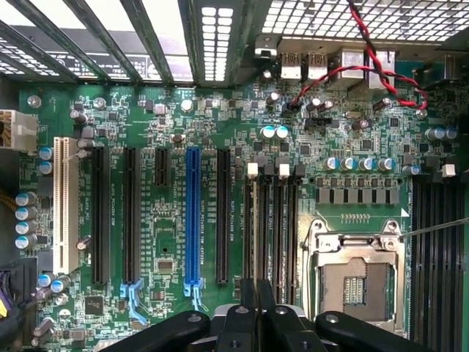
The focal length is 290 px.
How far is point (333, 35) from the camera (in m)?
0.165
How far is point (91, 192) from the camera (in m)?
0.190
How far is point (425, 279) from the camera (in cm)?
21.1
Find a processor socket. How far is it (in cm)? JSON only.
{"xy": [359, 273], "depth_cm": 20.7}
